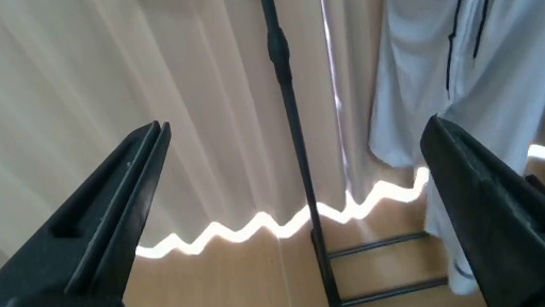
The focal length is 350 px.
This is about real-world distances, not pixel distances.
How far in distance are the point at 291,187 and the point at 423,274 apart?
471 mm

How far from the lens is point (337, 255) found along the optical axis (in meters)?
1.14

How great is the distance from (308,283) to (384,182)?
40.0 centimetres

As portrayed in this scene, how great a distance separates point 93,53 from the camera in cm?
73.3

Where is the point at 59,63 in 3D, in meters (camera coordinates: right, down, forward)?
(-0.458, -0.193, 0.733)

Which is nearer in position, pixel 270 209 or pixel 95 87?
pixel 95 87

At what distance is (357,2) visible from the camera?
72.7 centimetres

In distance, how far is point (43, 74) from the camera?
74.3 centimetres

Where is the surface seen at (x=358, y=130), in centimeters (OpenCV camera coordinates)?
(23.5, -6.3, 94.7)

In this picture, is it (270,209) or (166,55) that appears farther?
(270,209)

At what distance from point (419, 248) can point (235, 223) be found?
596 mm

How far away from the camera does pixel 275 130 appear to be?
934 mm

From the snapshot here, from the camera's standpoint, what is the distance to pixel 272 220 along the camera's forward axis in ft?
3.88

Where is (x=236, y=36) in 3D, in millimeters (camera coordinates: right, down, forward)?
(-79, -255, 753)

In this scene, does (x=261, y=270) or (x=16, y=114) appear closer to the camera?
(x=16, y=114)

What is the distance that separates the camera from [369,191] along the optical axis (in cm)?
113.0

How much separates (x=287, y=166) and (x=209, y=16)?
48.2 centimetres

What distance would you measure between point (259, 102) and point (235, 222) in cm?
47.3

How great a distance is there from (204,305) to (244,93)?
28.38 inches

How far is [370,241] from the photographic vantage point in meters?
1.15

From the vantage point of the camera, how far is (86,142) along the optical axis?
2.876ft
